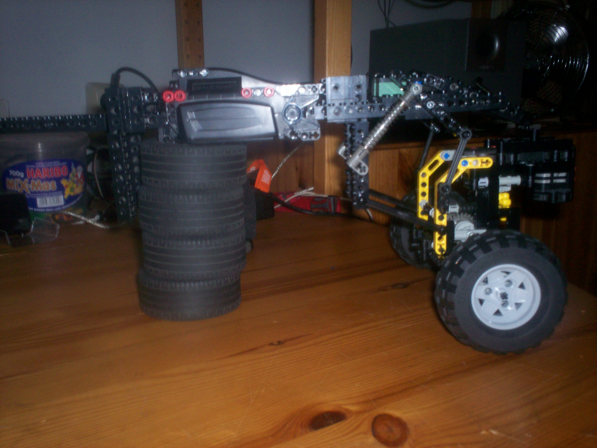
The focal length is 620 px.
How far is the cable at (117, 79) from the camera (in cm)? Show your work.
Edges: (110, 84), (157, 89)
Physical span ≈ 3.6 cm
Span in the image = √((157 - 110)² + (89 - 84)²) = 47 px
Depth = focal length × physical span / span in the image = 620 × 3.6 / 47 = 47.5 cm
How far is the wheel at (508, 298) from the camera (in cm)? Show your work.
Edges: (434, 290), (566, 290)
Physical span ≈ 8.8 cm
Span in the image = 566 - 434 = 132 px
Depth = focal length × physical span / span in the image = 620 × 8.8 / 132 = 41.3 cm
